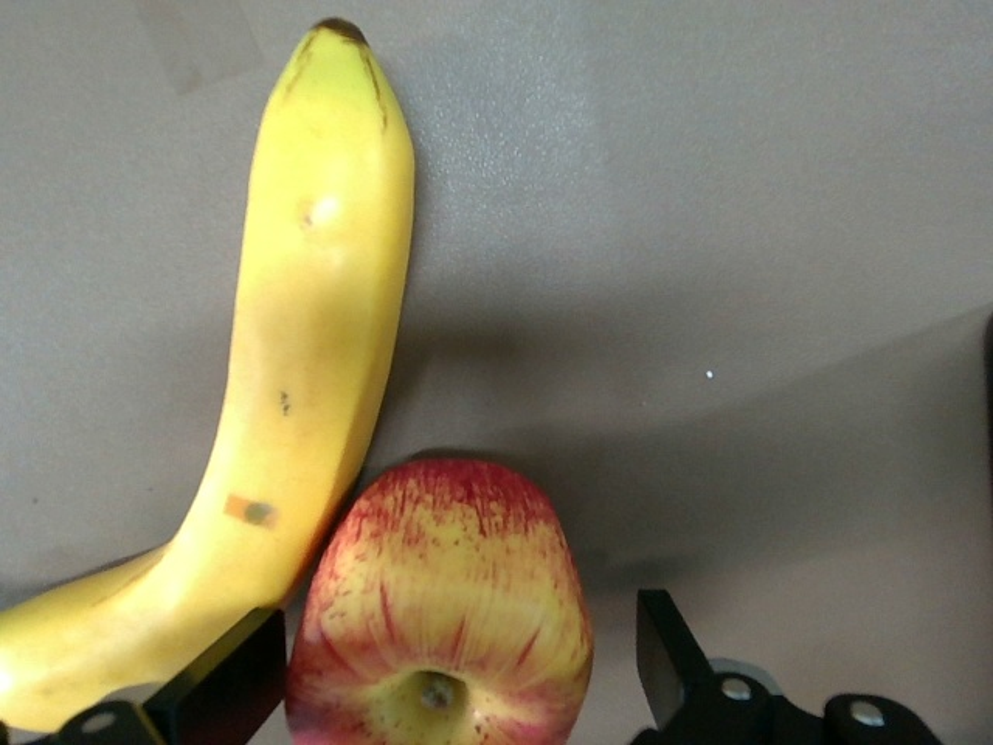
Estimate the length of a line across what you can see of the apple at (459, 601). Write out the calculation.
Real size ≈ 5.7 cm
Opposite edges: (307, 601), (584, 601)
Size in the image = 584 - 307 = 277 px
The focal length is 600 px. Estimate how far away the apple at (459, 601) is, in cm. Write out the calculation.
Depth = focal length * real size / size in the image = 600 * 5.7 / 277 = 12.3 cm
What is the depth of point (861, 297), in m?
0.166
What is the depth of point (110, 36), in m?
0.142
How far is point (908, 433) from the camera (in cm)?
17.6
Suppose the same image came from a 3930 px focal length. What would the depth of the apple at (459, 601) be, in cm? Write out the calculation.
Depth = focal length * real size / size in the image = 3930 * 5.7 / 277 = 80.9 cm
